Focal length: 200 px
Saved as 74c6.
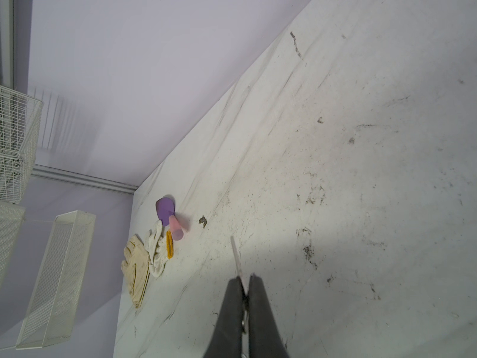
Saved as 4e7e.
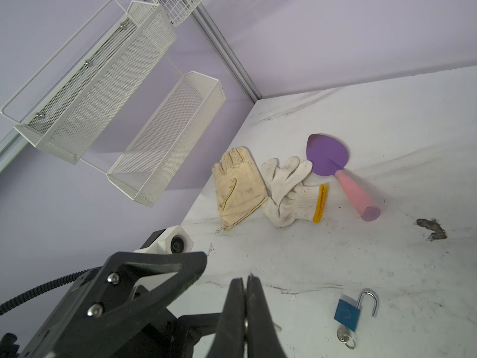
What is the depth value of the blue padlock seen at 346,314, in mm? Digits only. 251
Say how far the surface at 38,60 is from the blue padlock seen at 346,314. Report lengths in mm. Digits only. 678
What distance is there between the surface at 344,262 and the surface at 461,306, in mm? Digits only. 114
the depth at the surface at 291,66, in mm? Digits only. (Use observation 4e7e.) 552
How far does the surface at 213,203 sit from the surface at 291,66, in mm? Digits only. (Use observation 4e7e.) 419
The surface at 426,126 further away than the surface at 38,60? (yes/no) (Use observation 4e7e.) No.
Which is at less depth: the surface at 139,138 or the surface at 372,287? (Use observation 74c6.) surface at 372,287
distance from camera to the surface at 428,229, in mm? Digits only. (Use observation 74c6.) 177
